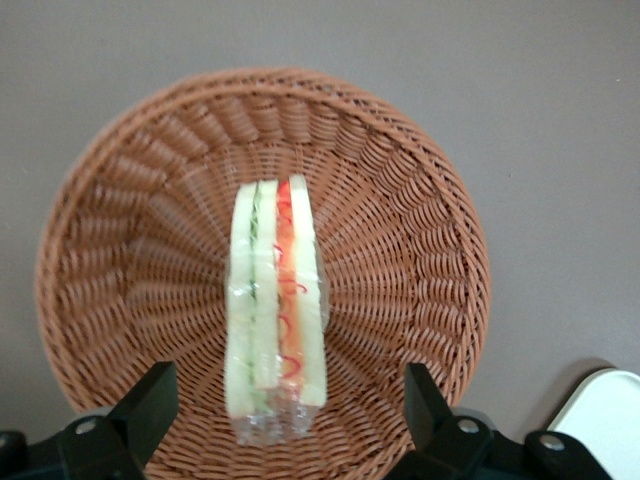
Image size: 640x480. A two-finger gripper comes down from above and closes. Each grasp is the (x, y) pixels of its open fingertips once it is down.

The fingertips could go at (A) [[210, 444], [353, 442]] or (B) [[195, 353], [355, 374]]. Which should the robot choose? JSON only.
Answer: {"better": "B", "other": "misses"}

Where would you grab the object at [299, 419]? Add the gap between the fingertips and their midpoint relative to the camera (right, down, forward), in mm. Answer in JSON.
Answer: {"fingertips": [[208, 294], [340, 291]], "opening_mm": 74, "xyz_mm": [-27, 27, 218]}

